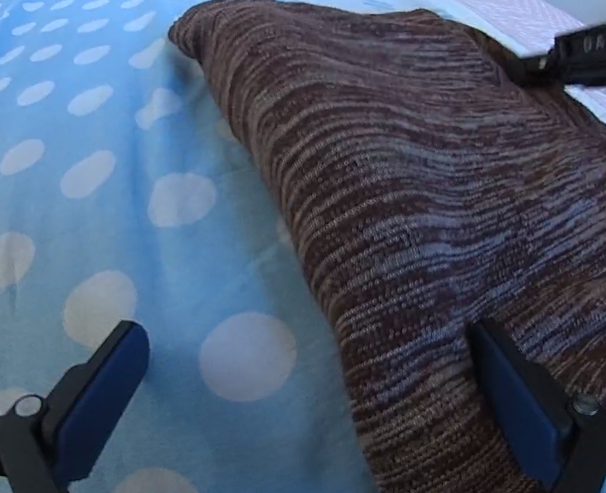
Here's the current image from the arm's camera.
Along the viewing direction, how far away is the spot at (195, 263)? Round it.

Approx. 0.13m

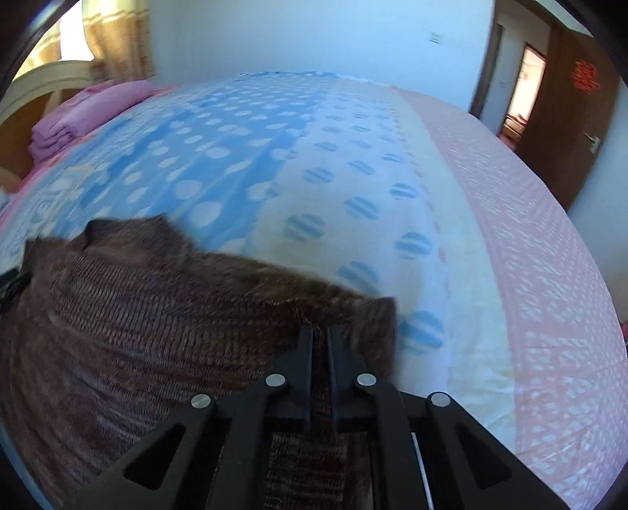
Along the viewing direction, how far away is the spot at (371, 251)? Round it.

Approx. 0.18m

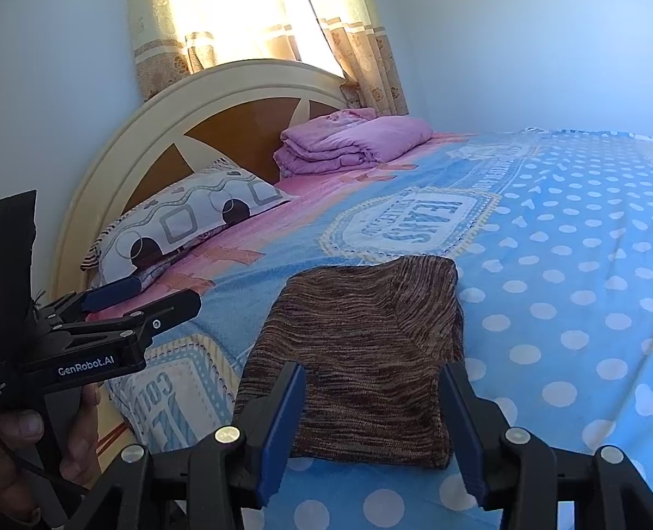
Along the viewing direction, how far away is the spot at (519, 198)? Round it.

Approx. 0.56m

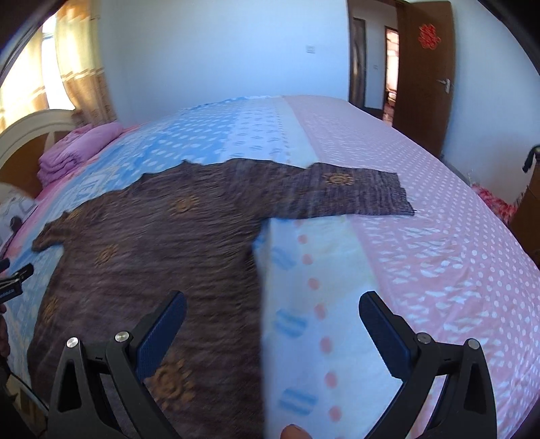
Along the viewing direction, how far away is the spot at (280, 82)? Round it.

Approx. 1.75m

